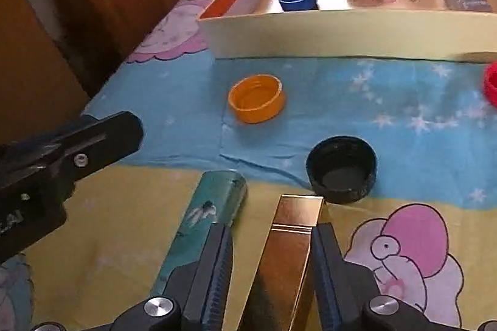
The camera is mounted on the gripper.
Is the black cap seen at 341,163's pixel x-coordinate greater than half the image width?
yes

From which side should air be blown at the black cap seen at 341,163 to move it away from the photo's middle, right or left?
left

